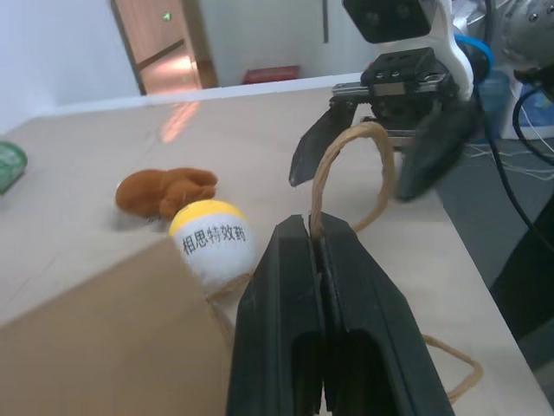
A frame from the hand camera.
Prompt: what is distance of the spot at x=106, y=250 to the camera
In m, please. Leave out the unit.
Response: 0.341

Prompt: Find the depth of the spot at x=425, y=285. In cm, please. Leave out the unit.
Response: 25.7

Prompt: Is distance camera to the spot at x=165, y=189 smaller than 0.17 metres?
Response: nope

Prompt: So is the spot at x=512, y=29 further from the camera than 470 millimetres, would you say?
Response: nope

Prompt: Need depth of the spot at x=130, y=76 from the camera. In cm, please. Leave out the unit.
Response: 122.8

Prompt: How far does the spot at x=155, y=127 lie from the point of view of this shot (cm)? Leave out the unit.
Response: 63.3

